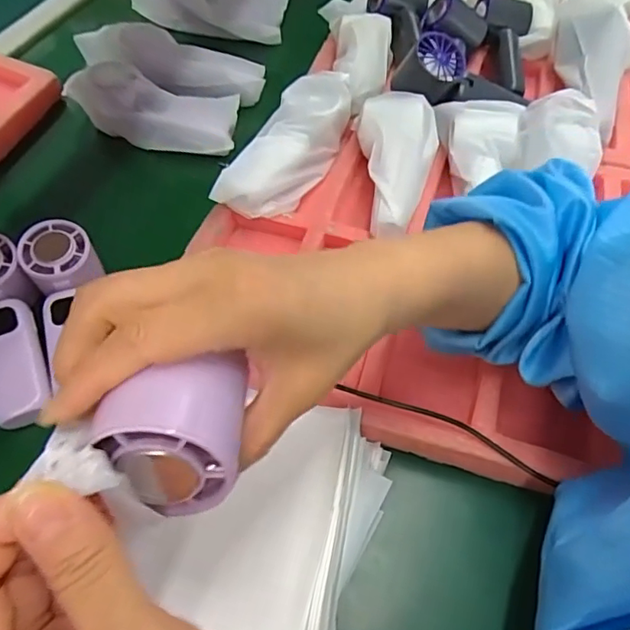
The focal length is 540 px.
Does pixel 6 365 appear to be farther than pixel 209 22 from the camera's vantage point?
No

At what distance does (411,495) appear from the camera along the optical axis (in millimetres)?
395

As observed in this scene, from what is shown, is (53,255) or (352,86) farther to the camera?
(352,86)

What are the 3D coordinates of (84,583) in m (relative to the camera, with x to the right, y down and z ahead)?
(-0.062, 0.072, 0.145)

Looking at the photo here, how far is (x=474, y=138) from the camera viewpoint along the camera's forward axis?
0.487m

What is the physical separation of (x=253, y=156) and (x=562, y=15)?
15.01 inches

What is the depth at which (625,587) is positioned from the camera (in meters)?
0.216

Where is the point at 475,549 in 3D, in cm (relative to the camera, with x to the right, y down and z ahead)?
(11.2, 16.3, 37.8)

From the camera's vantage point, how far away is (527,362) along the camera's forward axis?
0.342m

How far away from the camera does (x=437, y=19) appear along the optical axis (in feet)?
1.930

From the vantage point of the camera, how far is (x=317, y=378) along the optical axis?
226mm

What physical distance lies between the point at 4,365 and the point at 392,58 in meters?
0.487

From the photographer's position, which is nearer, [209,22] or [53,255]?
[53,255]

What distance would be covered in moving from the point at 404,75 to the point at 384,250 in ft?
1.060

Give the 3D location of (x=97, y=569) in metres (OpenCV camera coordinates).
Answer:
(-0.059, 0.070, 0.148)

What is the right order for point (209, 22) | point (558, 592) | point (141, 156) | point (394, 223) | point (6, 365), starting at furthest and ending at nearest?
point (209, 22) → point (141, 156) → point (394, 223) → point (6, 365) → point (558, 592)

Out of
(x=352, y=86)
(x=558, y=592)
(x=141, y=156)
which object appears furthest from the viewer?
(x=141, y=156)

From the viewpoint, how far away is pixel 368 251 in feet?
0.868

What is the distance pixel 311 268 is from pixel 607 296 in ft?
0.525

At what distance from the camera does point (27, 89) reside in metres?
0.583

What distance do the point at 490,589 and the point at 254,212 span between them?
0.338 metres

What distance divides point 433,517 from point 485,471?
0.169ft

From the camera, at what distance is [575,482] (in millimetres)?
339
